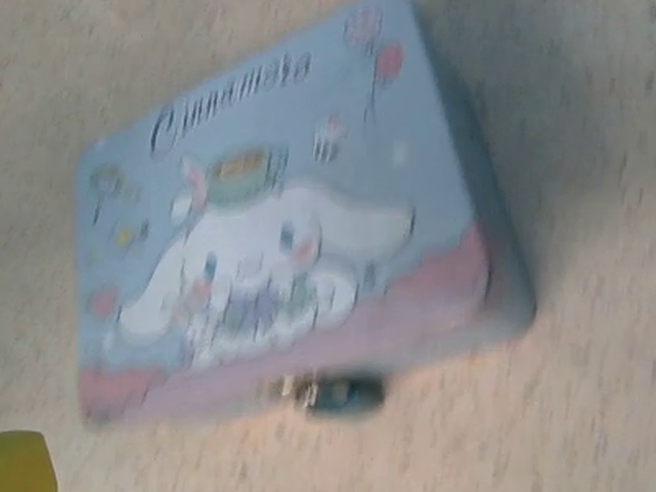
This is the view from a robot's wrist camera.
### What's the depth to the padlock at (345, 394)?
252 millimetres

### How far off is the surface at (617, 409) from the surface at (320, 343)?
113 millimetres

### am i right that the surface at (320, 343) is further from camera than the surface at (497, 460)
No

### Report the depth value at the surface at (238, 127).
254 millimetres

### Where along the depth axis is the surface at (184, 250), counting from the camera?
252 millimetres

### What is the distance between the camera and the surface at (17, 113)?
470 millimetres

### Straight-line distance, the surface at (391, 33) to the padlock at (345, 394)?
138 millimetres

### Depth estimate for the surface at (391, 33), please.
229 millimetres

